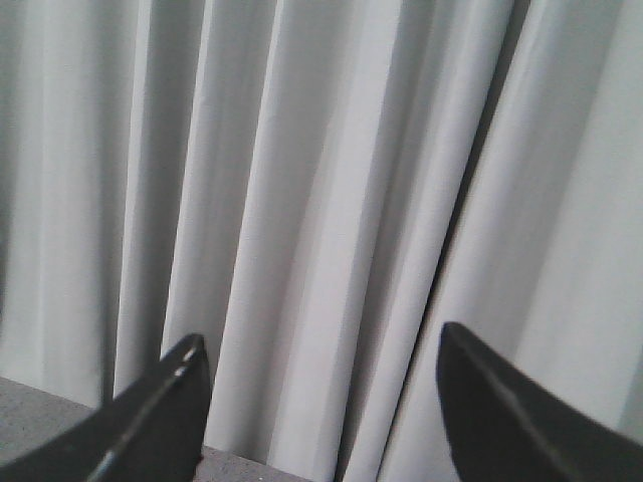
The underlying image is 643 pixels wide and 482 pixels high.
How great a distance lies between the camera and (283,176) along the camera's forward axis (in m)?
0.620

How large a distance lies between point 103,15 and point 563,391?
0.731 metres

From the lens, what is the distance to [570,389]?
56.9cm

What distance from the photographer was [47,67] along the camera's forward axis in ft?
2.124

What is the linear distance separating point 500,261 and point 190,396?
543 millimetres

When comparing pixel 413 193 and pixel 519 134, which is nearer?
pixel 519 134

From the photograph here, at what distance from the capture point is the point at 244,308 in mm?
645

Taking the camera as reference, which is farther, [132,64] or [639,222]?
[132,64]

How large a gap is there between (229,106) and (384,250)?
269 mm

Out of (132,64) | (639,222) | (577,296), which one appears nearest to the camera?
(639,222)

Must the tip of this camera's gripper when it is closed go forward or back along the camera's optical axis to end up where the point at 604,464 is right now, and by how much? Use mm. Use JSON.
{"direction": "back", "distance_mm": 54}

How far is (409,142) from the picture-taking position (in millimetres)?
589

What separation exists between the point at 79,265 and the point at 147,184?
0.506 feet

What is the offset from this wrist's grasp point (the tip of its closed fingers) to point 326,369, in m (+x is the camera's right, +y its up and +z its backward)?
(0.006, -0.141, -0.496)

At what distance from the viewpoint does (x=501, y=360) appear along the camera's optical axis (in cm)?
9.3

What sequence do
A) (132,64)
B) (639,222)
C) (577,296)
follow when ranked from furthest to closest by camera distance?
(132,64) > (577,296) > (639,222)

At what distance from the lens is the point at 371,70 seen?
549 millimetres

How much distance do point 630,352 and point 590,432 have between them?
0.553 meters

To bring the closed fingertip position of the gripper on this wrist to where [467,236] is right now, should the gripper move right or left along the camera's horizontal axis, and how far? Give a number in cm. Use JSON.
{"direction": "right", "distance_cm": 16.6}

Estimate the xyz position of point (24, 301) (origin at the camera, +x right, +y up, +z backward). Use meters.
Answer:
(-0.442, -0.109, -0.752)

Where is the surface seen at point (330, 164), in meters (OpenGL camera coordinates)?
(0.015, 0.082, -0.617)

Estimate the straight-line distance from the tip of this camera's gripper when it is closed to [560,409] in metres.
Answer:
0.052

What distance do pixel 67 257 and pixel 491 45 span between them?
60.5cm

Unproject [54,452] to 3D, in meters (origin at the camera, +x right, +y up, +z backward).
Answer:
(-0.035, -0.029, -0.066)

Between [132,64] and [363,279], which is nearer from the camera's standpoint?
[363,279]

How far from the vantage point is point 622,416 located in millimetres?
540

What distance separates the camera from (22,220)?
0.747 metres
